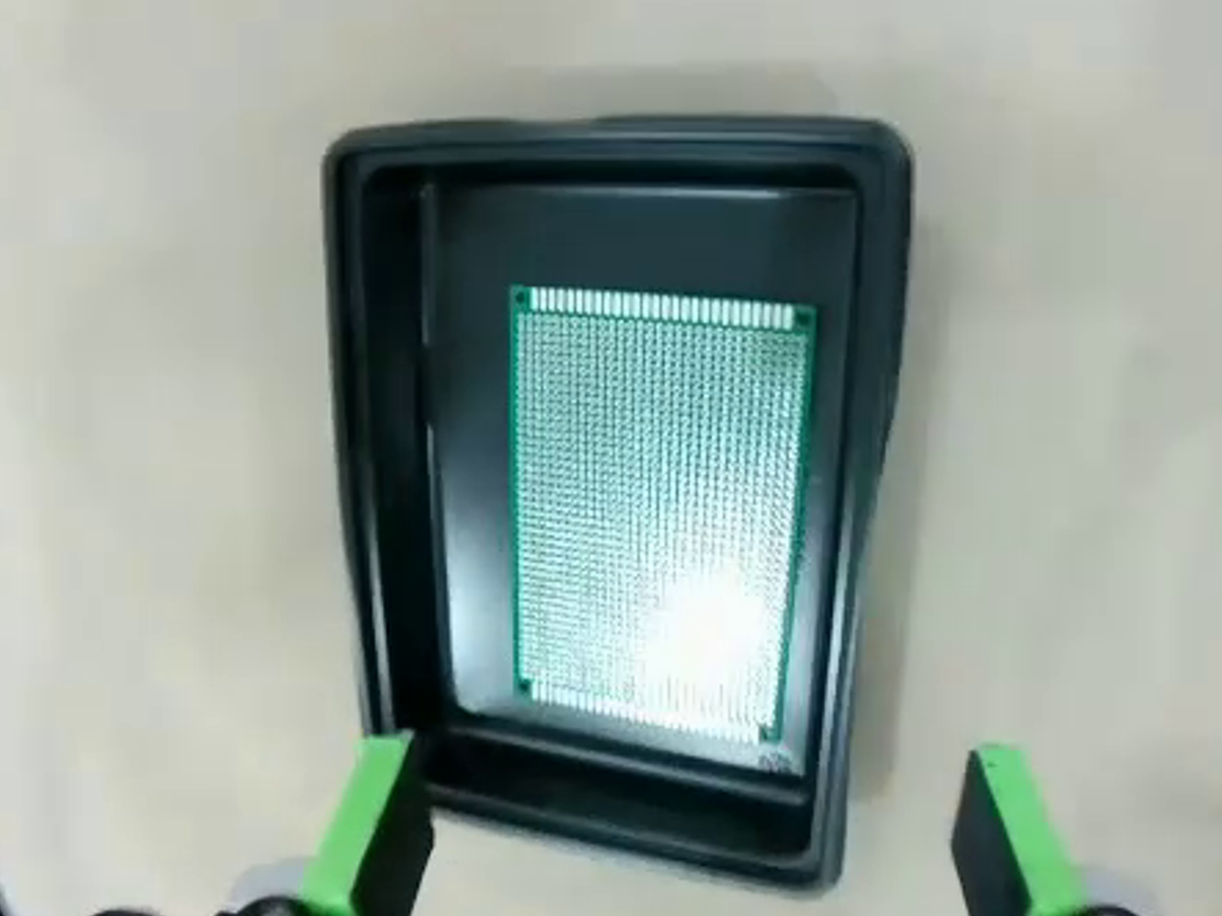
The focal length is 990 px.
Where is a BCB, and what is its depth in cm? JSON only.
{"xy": [660, 506], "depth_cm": 25.6}
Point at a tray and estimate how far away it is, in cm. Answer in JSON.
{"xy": [376, 489], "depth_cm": 25.0}
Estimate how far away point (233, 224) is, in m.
0.273
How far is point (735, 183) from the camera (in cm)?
22.2
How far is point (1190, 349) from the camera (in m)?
0.205
